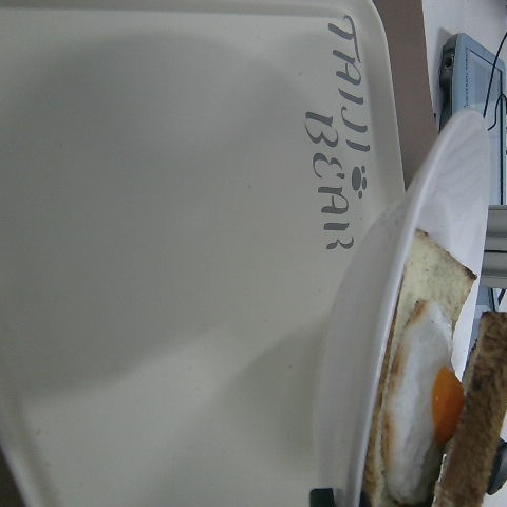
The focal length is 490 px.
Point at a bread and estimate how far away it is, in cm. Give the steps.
Pixel: (488, 424)
Endpoints: (462, 407), (503, 418)
Apparent size = √((503 − 462)² + (418 − 407)²) = 42 px
Actual size ≈ 1.2 cm
Distance from the camera = focal length × actual size / apparent size = 490 × 1.2 / 42 = 14.0 cm
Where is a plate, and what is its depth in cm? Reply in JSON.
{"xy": [388, 318], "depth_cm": 14.9}
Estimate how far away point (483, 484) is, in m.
0.134
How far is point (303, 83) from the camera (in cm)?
25.4
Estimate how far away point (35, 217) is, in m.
0.149
